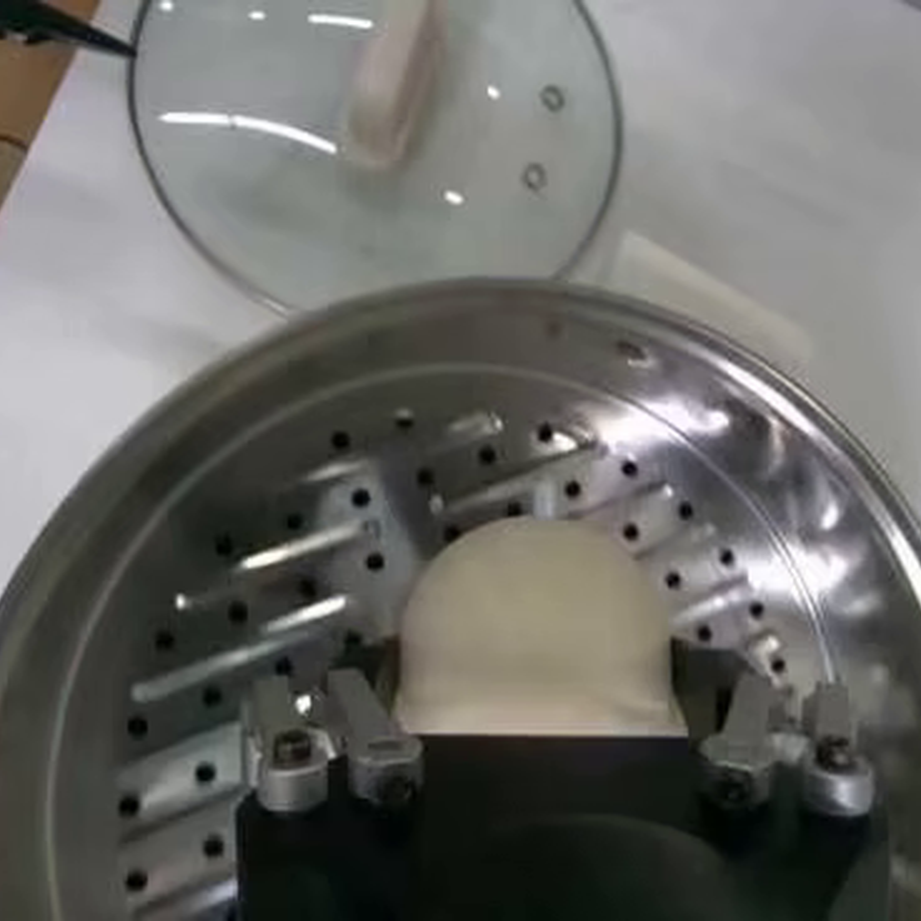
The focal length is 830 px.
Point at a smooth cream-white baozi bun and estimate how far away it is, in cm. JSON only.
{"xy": [526, 631], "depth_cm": 23.0}
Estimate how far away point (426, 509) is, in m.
0.299
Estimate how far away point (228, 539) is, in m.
0.286
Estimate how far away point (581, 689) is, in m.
0.225
